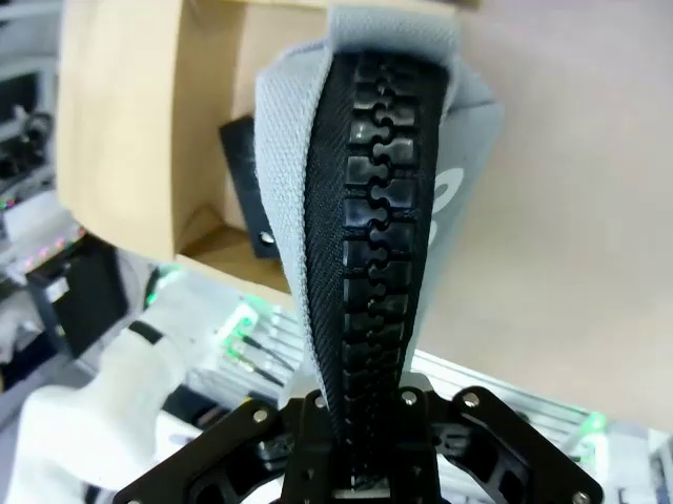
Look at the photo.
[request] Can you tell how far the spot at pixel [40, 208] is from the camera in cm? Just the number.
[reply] 165.3
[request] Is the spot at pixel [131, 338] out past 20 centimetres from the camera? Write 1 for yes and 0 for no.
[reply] 1
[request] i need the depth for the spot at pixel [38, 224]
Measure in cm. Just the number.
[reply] 165.8
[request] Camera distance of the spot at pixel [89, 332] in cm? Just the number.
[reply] 177.8
